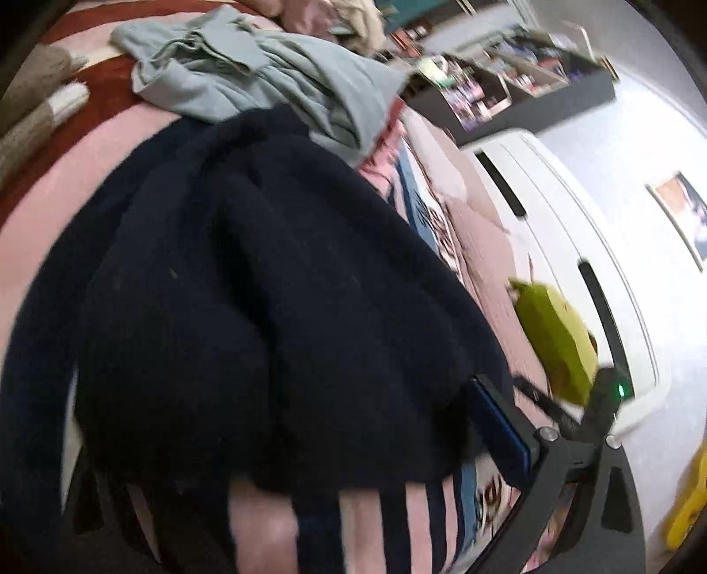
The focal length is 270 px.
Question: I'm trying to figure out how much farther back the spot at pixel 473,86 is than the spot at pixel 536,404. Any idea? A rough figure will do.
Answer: 1157 mm.

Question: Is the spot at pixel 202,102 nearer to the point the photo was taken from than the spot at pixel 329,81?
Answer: yes

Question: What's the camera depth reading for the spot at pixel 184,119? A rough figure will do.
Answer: 135 mm from the camera.

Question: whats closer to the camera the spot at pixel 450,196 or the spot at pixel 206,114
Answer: It's the spot at pixel 206,114.

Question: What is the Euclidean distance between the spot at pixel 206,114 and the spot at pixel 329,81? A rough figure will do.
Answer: Just about 140 mm.

